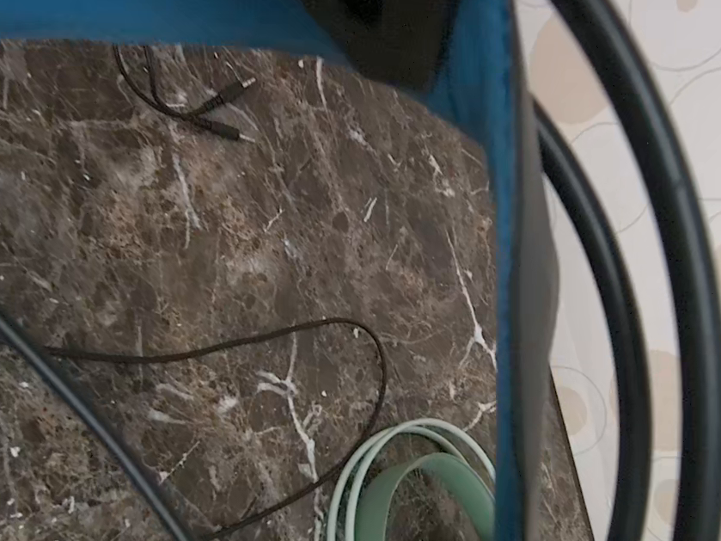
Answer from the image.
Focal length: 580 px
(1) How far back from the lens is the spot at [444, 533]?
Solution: The depth is 482 mm.
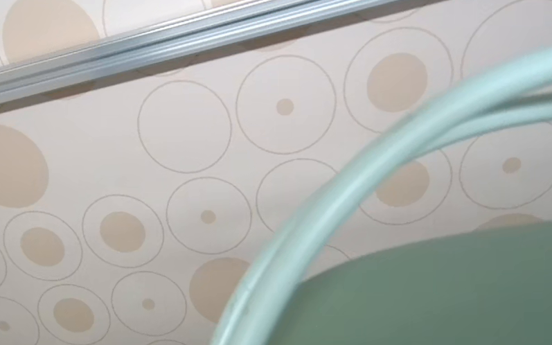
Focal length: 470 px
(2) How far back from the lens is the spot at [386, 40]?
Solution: The depth is 470 mm.
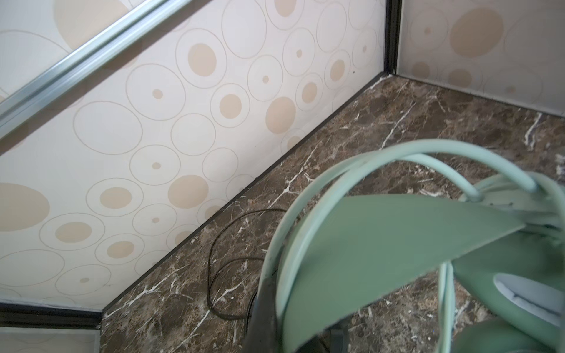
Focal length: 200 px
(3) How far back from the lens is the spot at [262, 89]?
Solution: The depth is 515 mm.
